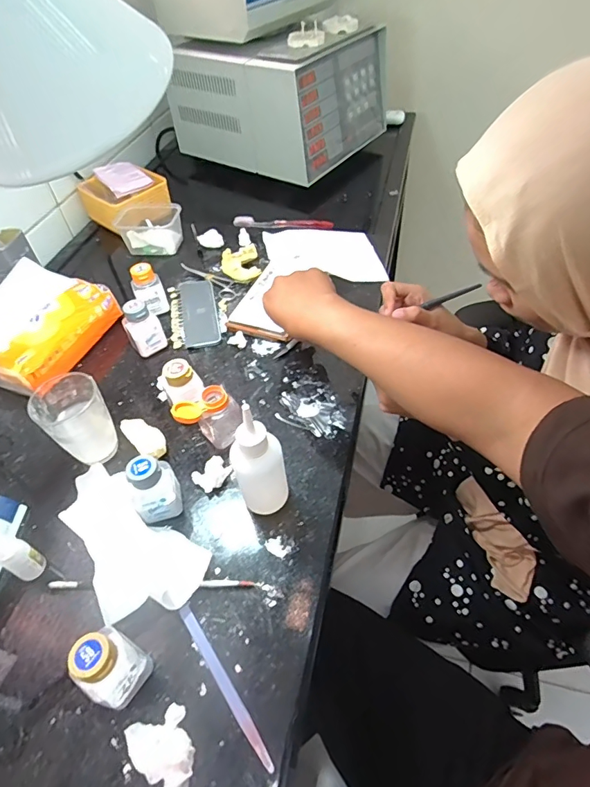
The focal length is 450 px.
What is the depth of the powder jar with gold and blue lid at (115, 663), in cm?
34.7
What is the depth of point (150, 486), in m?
0.424
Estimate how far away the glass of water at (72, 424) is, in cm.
49.6
